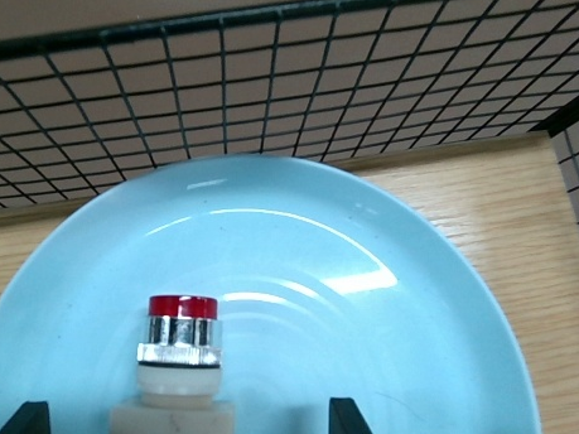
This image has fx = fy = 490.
tool tip to the plate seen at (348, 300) along axis (mm):
17
the plate lateral displacement from the fingertips (mm; use signs: + is left):
-56
Own-frame vertical fingertip shift toward the plate:
up
